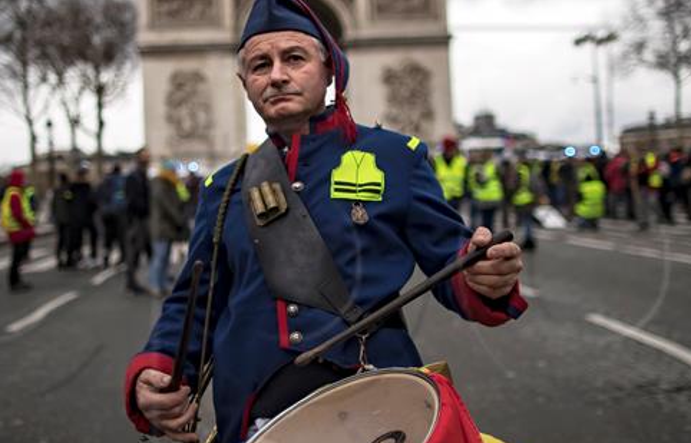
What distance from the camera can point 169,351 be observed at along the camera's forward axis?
179 cm

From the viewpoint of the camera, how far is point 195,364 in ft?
6.06

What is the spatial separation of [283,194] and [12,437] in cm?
332

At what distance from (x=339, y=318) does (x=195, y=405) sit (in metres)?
0.40

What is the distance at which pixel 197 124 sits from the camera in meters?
29.7

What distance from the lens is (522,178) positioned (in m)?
14.0

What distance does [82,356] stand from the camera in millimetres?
6456

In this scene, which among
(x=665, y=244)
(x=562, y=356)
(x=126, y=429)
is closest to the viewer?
(x=126, y=429)

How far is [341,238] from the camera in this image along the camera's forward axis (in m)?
1.69

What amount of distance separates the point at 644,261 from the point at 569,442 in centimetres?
825

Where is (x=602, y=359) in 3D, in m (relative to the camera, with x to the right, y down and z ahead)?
(1.78, 0.95, 5.93)

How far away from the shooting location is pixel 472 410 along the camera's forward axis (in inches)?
181

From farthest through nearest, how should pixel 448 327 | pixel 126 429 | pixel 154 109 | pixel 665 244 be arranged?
1. pixel 154 109
2. pixel 665 244
3. pixel 448 327
4. pixel 126 429

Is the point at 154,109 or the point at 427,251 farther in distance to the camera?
the point at 154,109

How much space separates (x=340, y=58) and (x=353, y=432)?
0.83m

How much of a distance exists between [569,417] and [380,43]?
1070 inches

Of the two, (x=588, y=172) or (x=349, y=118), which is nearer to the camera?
(x=349, y=118)

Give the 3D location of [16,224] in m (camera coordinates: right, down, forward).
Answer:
(-4.33, 0.04, 10.68)

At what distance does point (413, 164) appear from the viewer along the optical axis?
1822 millimetres

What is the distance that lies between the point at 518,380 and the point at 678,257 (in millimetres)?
7767

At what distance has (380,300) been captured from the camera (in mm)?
1703

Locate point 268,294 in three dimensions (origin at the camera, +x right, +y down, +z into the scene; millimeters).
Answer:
(-158, 149, 1696)

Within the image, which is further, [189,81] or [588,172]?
[189,81]
